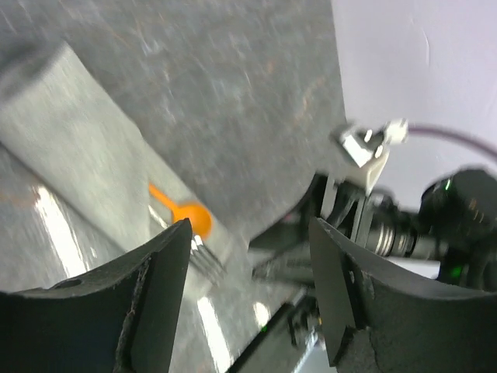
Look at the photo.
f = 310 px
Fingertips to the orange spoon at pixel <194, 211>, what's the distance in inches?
Around 7.5 inches
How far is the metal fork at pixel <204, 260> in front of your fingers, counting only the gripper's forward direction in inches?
Around 3.0 inches
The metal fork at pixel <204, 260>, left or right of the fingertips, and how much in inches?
Left by 2.1 inches
